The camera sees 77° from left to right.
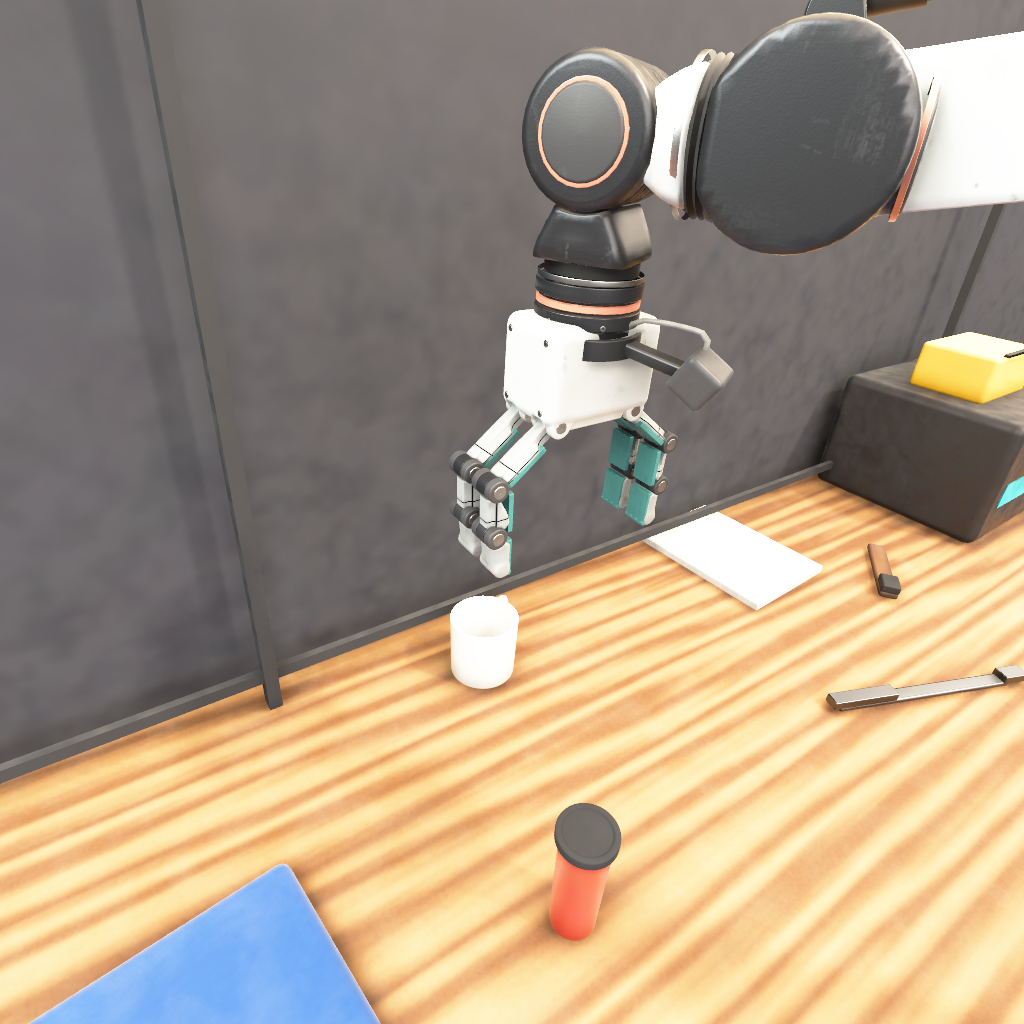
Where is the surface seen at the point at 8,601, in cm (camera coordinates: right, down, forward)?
(-50.1, 8.9, 63.8)

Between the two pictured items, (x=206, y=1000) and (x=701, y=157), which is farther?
(x=206, y=1000)

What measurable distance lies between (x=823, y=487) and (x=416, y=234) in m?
1.120

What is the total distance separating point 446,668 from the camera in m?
0.884

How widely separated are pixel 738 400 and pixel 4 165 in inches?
43.33

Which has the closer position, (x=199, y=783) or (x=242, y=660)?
(x=199, y=783)

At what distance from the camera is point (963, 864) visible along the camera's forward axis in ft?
2.221

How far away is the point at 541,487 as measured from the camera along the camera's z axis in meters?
1.013

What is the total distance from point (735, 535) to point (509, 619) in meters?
0.552

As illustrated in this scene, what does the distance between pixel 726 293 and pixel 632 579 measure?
0.502 meters

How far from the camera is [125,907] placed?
593 mm

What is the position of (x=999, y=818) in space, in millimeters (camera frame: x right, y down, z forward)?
(553, 347, 728)

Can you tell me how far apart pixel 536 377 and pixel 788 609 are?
834 millimetres

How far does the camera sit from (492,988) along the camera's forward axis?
55.3 centimetres

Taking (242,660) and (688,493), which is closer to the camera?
(242,660)

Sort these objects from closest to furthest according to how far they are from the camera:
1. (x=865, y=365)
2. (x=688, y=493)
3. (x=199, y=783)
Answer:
(x=199, y=783)
(x=688, y=493)
(x=865, y=365)

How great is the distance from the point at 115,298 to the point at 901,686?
3.473ft

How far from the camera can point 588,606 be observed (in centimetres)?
102.2

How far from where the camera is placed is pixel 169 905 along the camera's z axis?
596 millimetres

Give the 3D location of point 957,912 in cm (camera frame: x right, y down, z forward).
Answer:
(43.9, 39.5, 63.3)

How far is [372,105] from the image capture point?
0.633 m

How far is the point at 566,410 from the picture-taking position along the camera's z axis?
14.95 inches

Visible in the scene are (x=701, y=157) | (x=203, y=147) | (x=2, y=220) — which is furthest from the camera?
(x=203, y=147)
